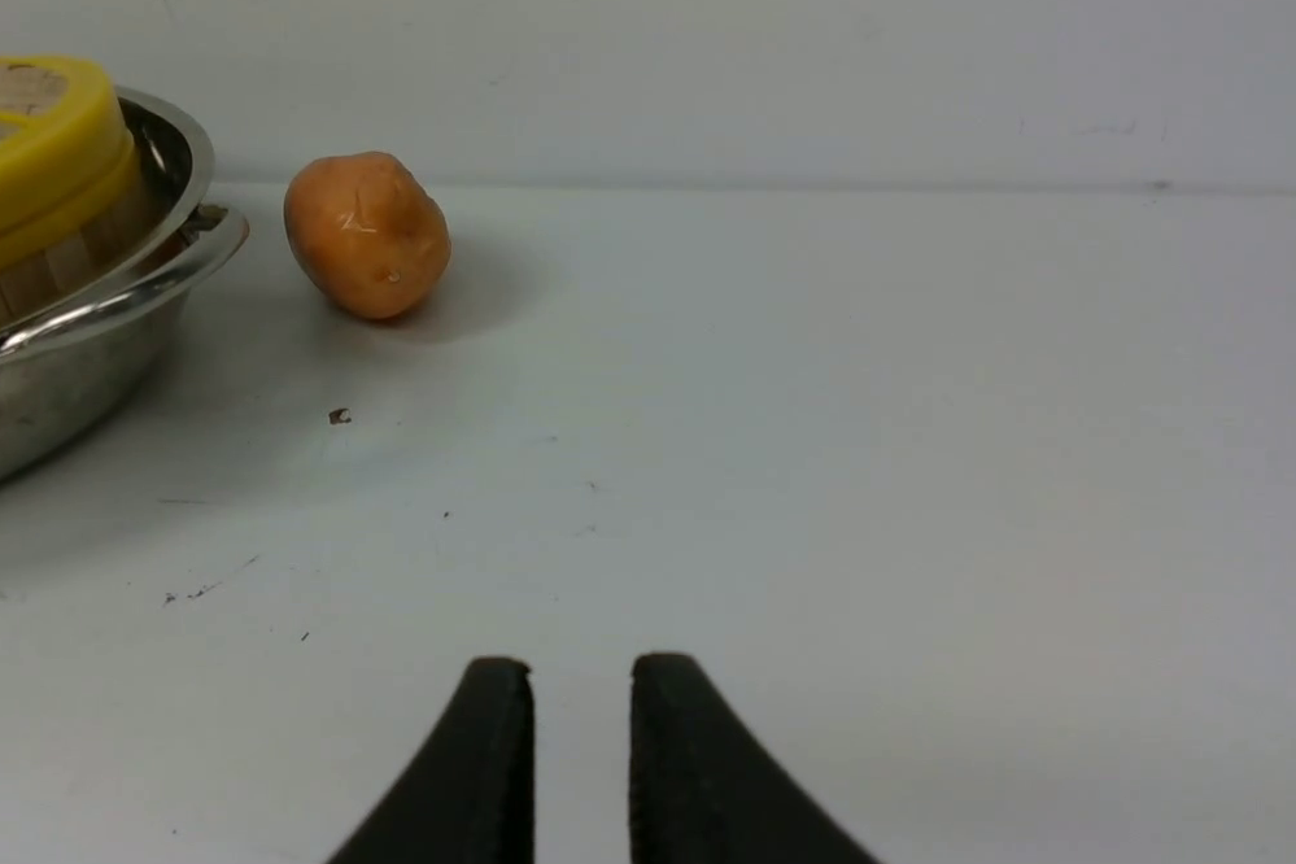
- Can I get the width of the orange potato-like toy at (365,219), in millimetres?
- about 71 mm
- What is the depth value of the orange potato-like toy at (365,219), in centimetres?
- about 44.5 cm
